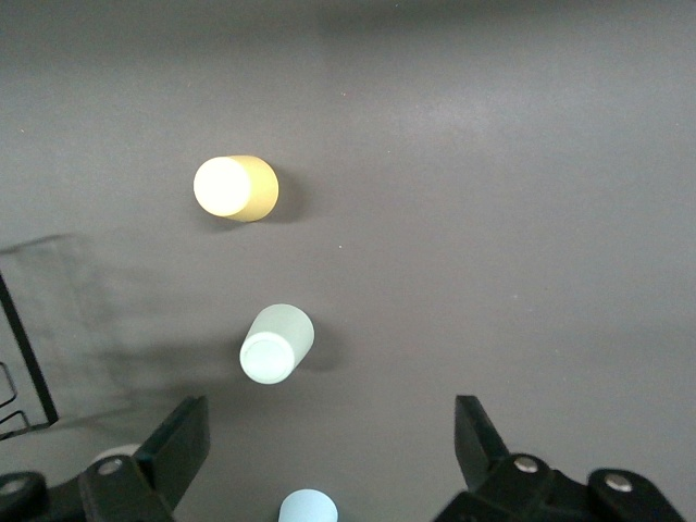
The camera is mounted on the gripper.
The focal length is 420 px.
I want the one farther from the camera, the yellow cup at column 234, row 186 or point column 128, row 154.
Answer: It's point column 128, row 154.
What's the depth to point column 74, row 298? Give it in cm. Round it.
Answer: 51 centimeters from the camera.
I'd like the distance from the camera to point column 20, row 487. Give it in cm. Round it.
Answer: Roughly 10 centimeters.
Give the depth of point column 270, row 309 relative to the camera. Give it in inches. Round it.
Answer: The camera is 20 inches from point column 270, row 309.
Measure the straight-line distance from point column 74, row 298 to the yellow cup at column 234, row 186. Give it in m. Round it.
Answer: I get 0.28 meters.
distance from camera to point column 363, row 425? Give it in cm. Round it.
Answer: Looks like 53 centimeters.
